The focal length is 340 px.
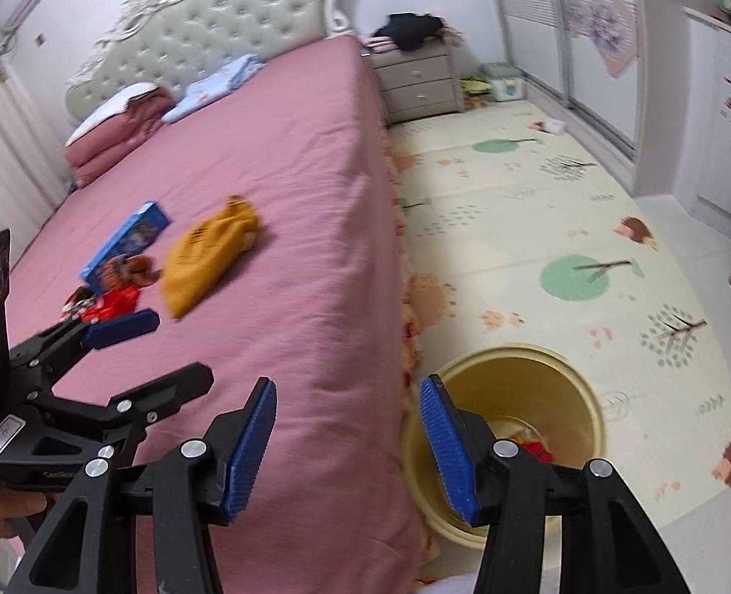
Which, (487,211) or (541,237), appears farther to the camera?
(487,211)

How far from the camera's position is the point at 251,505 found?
0.178 meters

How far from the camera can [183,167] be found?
0.675m

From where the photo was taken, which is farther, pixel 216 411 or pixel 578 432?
pixel 578 432

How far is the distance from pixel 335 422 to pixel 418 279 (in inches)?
29.56

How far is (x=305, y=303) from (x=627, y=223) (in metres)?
1.094

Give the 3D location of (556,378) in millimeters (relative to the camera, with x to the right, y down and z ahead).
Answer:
(287, 121, 444)

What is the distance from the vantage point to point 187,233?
0.367 m

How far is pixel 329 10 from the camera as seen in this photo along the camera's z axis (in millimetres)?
1321

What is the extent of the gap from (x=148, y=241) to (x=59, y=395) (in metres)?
0.282

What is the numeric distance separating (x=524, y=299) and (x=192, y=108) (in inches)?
62.69

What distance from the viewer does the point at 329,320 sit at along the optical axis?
283mm

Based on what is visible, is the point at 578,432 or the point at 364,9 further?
the point at 364,9

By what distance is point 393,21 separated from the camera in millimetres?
1370

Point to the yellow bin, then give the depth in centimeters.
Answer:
(579, 402), 40.5 centimeters

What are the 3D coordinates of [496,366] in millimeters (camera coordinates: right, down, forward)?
(201, 106, 488)

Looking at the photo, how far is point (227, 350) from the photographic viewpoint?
0.904ft

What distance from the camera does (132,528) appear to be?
57 millimetres
